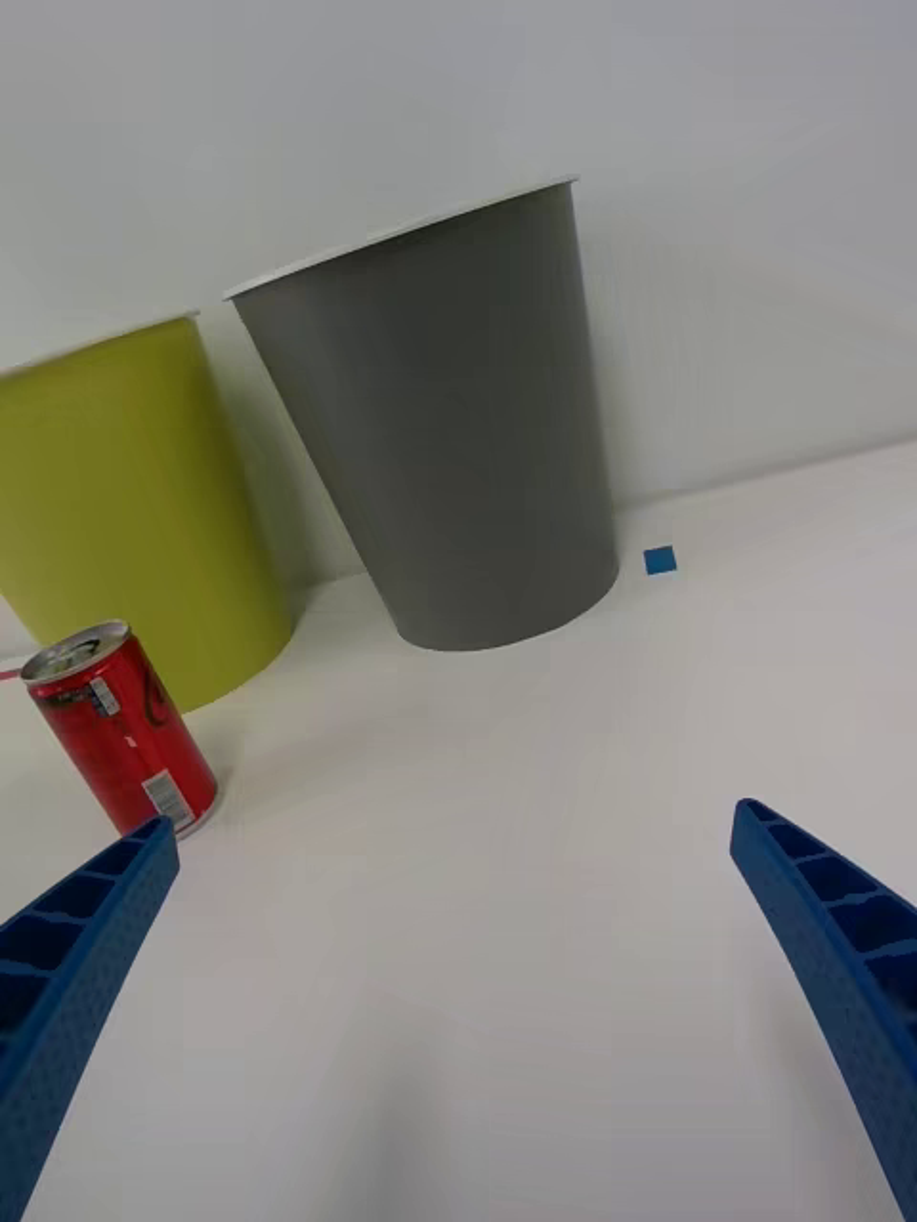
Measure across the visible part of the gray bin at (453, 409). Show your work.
Real size ≈ 22.9 cm
Edges: (397, 234), (528, 637)
Apparent size = √((528 − 397)² + (637 − 234)²) = 424 px
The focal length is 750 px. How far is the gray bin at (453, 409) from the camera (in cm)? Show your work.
Depth = focal length × real size / apparent size = 750 × 22.9 / 424 = 40.5 cm
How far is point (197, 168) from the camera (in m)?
0.501
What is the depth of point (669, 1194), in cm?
18.3
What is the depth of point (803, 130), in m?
0.462
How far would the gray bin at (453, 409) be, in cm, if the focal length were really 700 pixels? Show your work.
Depth = focal length × real size / apparent size = 700 × 22.9 / 424 = 37.8 cm
